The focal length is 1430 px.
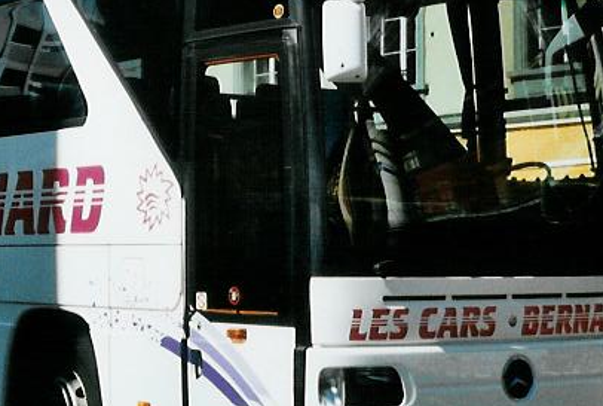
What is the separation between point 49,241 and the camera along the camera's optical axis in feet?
27.6

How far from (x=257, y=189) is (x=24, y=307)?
2288mm

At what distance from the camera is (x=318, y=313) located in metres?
6.66

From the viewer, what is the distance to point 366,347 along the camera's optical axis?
22.0 feet

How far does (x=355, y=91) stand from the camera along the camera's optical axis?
6.91 metres

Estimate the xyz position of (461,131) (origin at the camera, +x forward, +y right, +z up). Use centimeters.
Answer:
(721, 79, 36)

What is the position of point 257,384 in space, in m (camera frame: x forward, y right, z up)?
(6.85, -0.21, -0.86)

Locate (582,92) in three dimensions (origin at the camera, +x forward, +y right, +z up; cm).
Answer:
(789, 152, 60)

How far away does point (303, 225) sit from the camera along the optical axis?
676 centimetres

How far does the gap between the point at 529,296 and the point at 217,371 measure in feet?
5.28

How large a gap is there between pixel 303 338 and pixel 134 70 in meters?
1.97

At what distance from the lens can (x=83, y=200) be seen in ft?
26.5

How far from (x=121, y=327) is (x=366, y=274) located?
1.67 m

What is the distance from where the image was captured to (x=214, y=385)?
23.3 ft

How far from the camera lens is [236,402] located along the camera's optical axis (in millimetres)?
6954

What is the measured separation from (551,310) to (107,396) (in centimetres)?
242

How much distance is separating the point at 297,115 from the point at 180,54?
970 mm

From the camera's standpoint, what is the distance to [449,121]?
23.6 ft
